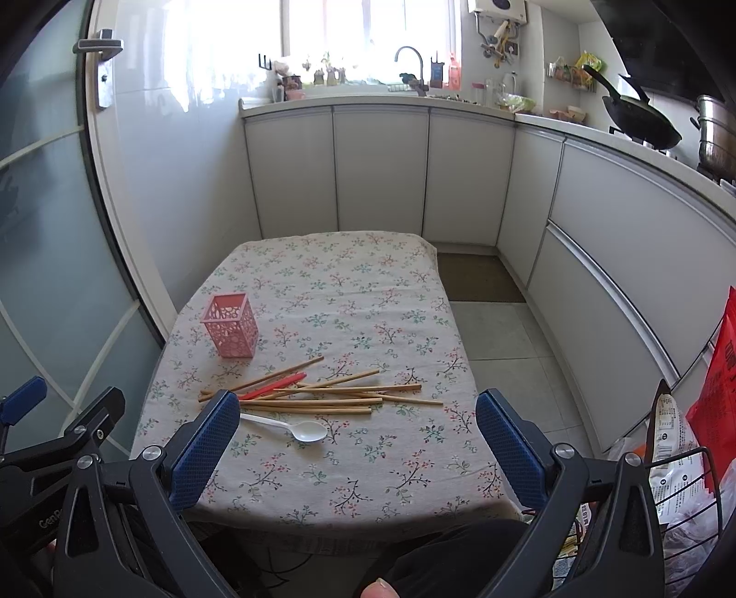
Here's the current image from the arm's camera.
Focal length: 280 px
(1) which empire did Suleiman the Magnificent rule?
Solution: the Ottoman Empire
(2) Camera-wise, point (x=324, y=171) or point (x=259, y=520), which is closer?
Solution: point (x=259, y=520)
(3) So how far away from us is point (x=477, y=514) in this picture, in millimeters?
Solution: 294
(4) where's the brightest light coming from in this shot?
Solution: the window at the back
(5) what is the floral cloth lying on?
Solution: the table
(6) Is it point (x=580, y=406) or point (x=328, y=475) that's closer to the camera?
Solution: point (x=328, y=475)
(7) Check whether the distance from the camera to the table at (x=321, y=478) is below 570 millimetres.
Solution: yes
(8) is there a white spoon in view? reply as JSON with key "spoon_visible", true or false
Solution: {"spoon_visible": true}
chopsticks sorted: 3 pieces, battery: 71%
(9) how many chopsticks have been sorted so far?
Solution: 3 pieces have been sorted so far.
